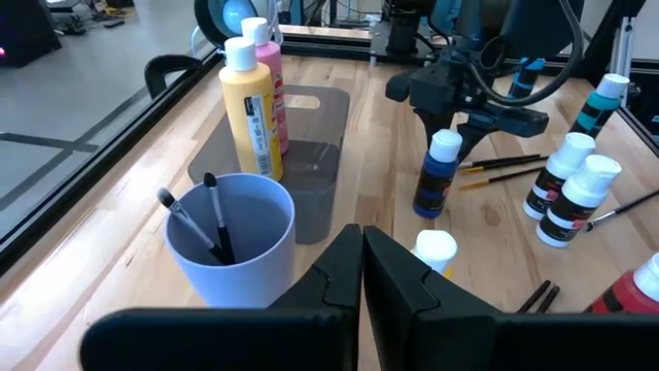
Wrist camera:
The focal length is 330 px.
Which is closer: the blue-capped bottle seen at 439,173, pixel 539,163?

It's the blue-capped bottle seen at 439,173.

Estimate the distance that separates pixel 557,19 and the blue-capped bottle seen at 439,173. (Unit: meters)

Estimated: 0.160 m.

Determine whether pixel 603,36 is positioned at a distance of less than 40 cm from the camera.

No.

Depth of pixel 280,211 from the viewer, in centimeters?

It's roughly 23.2 cm from the lens.

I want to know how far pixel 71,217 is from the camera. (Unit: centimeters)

The camera is 37.0 cm from pixel 71,217.

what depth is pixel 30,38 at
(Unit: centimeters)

Close to 272.2 cm.

